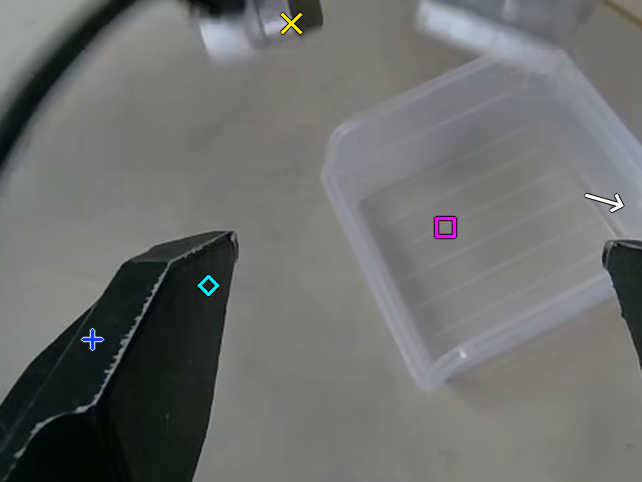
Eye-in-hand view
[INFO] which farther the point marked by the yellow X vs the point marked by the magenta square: the point marked by the magenta square
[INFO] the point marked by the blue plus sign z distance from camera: 6.7 cm
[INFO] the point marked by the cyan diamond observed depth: 9.0 cm
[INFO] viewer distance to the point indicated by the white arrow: 24.3 cm
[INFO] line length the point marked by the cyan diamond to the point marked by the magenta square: 18.5 cm
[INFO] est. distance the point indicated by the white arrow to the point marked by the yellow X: 17.2 cm
